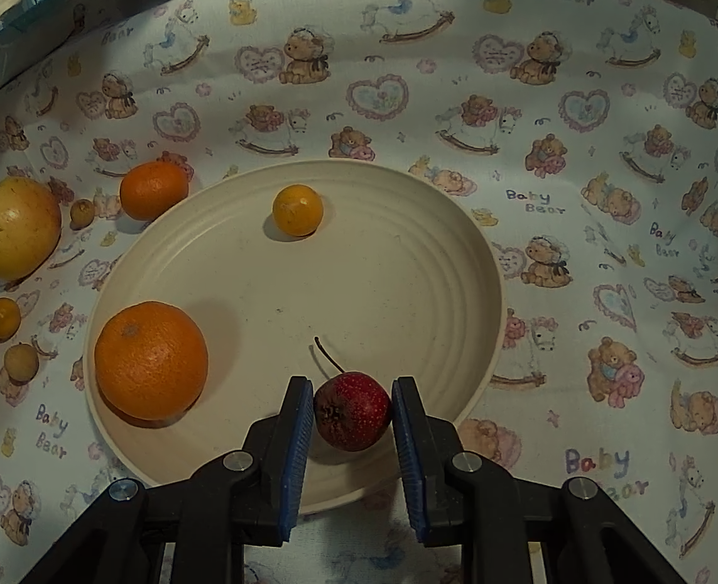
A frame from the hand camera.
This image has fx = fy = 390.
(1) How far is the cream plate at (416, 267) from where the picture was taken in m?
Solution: 0.188
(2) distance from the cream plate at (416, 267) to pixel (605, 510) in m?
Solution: 0.145
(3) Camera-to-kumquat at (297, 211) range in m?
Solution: 0.198
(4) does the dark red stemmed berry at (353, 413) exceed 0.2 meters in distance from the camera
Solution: No.
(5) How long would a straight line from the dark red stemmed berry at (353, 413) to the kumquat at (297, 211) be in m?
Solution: 0.121
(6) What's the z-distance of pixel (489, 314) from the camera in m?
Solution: 0.148
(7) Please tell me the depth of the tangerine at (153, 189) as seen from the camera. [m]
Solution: 0.221
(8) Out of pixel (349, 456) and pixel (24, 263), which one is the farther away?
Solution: pixel (24, 263)
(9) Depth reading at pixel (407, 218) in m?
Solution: 0.203
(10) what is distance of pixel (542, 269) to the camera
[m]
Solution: 0.187
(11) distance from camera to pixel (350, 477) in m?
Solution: 0.120
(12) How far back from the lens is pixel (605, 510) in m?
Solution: 0.055
